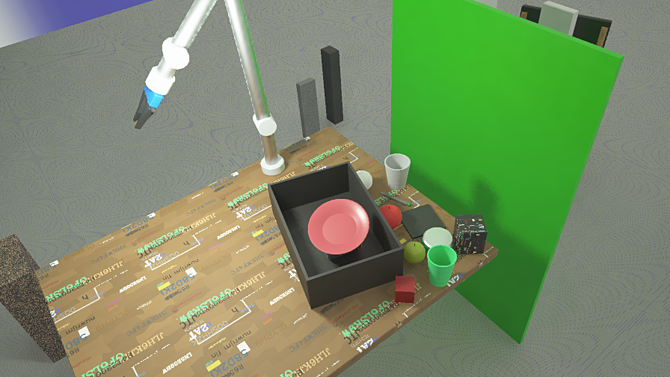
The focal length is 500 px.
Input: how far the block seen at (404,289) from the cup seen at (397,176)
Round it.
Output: About 0.4 m.
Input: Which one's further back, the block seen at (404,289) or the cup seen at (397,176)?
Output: The cup.
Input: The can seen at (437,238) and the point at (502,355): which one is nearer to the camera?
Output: The can seen at (437,238).
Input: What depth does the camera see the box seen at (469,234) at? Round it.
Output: About 1.3 m.
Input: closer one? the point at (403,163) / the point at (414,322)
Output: The point at (403,163).
